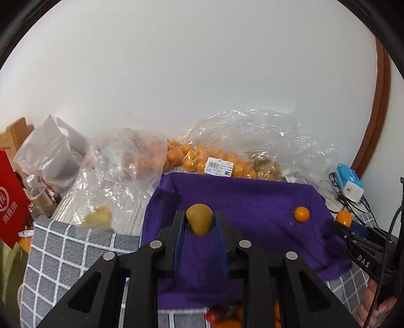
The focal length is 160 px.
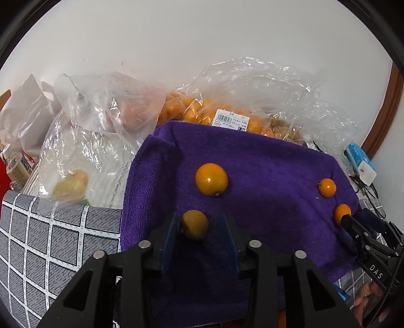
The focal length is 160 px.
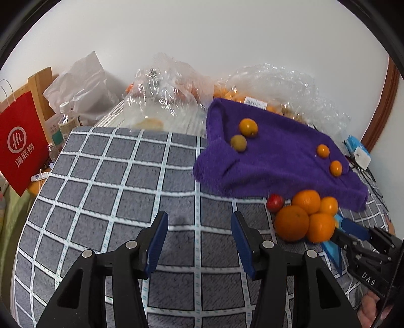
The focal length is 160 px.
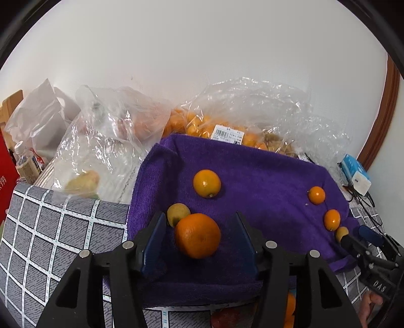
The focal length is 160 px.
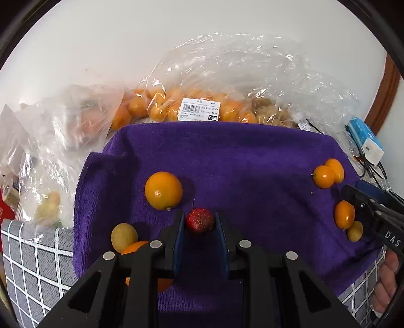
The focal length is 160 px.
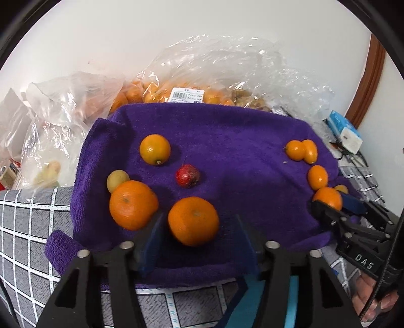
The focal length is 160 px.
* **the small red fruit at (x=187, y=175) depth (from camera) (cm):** 14.2
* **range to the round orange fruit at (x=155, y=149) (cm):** 14.9
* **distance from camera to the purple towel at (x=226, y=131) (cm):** 22.1
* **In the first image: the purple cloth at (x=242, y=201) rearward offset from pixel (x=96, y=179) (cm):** 5.2
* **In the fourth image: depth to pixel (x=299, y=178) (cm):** 25.3
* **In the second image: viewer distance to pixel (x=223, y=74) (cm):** 23.5
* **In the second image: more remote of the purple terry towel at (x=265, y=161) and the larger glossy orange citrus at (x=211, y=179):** purple terry towel
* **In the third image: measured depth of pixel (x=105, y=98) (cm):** 35.7
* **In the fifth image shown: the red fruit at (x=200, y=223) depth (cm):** 11.6
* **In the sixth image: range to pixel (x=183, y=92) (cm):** 23.6
